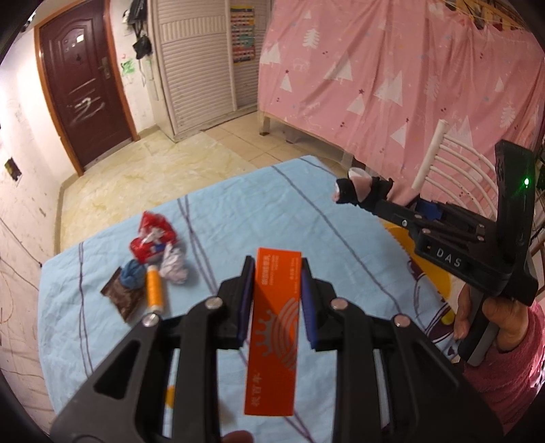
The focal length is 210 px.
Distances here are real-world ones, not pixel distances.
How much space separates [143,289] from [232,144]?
178.7 centimetres

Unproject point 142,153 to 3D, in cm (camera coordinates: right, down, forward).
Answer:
(-137.0, -63.3, 178.8)

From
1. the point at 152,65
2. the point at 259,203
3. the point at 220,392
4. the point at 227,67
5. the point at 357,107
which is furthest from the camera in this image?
the point at 227,67

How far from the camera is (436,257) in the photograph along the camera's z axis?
111 millimetres

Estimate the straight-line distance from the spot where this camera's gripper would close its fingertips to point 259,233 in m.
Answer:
0.14

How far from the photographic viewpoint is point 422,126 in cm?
91.2

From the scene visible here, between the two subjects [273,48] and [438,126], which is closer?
[438,126]

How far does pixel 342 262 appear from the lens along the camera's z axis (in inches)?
9.42

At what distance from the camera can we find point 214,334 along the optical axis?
6.5 cm

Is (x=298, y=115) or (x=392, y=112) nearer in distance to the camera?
(x=392, y=112)

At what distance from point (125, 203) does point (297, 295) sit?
5.625 feet

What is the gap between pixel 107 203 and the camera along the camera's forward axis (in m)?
1.33

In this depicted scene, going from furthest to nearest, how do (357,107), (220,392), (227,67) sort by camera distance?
(227,67) → (357,107) → (220,392)

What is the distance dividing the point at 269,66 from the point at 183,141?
110.9 centimetres

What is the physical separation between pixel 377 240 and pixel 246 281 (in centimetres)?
22.4

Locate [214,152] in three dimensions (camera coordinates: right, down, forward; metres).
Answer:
(-0.542, -0.556, 1.741)

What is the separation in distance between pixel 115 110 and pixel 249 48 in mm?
1636

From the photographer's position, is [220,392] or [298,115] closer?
[220,392]

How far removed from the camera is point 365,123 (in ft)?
3.78

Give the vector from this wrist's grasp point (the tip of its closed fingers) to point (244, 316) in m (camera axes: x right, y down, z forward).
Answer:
(-0.012, 0.005, -0.054)

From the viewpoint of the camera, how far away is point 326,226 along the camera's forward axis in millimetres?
275

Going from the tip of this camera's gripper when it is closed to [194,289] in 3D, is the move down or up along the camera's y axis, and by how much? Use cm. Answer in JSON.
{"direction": "down", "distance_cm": 4.9}

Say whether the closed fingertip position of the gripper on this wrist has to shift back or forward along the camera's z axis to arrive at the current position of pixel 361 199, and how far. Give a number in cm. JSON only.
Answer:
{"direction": "forward", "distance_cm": 5.7}

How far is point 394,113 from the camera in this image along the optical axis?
38.96 inches

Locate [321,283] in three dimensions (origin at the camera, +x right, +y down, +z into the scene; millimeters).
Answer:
(21, 31, 92)

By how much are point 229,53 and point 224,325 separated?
7.609 ft

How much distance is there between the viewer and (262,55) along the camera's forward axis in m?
1.36
